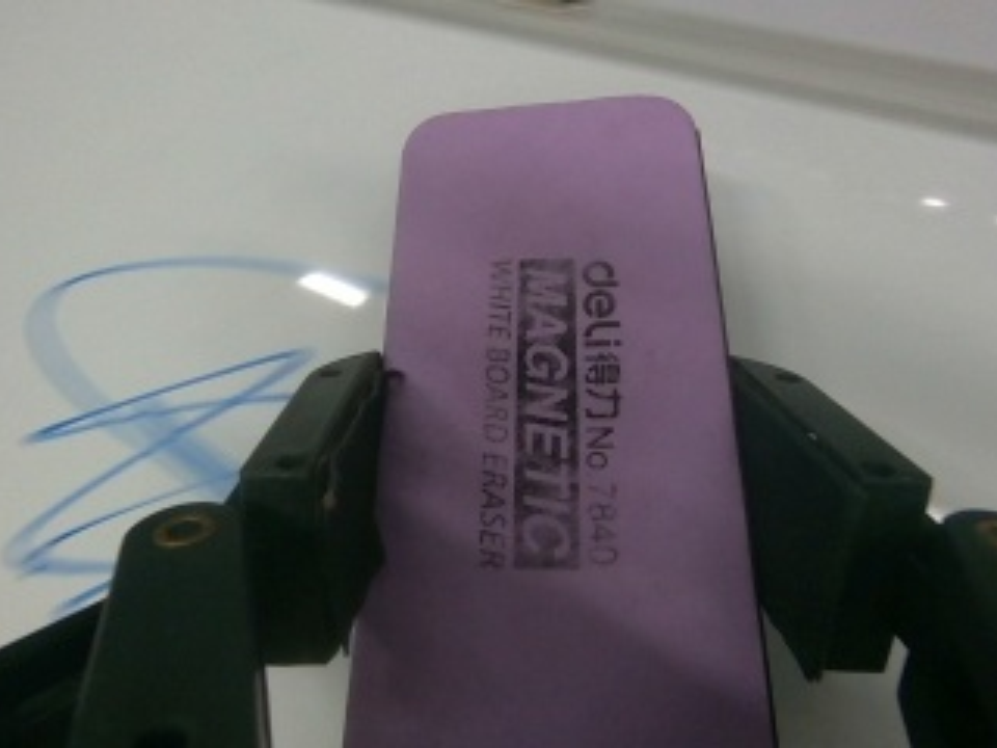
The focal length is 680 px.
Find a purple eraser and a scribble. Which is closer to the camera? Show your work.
Purple eraser: at (559, 631), depth ≈ 7.7 cm
Scribble: at (154, 422), depth ≈ 13.8 cm
Compare the depths: 7.7 < 13.8
Closer to the camera: purple eraser
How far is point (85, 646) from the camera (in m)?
0.064
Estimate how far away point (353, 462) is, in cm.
7.8
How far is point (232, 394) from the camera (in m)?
0.138
